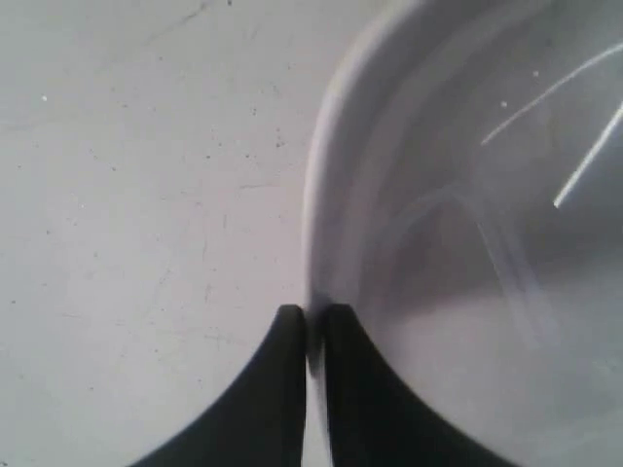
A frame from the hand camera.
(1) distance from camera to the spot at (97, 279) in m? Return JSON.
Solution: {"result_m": 0.190}
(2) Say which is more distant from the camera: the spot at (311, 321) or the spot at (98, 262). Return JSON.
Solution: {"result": "spot at (98, 262)"}
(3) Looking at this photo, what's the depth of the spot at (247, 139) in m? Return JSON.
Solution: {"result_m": 0.192}
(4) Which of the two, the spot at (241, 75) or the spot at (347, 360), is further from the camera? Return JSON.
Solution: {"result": "spot at (241, 75)"}
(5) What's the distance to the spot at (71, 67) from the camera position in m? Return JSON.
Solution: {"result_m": 0.178}
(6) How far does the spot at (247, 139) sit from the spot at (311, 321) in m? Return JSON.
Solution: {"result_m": 0.101}
